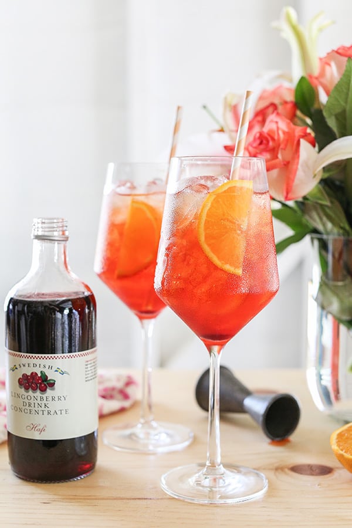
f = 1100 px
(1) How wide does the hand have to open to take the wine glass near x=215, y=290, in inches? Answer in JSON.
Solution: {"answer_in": 3.3}
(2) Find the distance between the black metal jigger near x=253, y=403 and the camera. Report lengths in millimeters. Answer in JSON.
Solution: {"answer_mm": 925}
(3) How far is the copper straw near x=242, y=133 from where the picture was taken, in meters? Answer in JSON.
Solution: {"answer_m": 0.791}
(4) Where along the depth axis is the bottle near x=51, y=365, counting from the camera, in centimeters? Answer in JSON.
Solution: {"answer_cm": 77.2}
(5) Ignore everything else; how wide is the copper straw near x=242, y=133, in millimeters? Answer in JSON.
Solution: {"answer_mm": 6}
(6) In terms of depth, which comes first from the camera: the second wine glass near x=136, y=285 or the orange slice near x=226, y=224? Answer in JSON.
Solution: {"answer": "orange slice"}
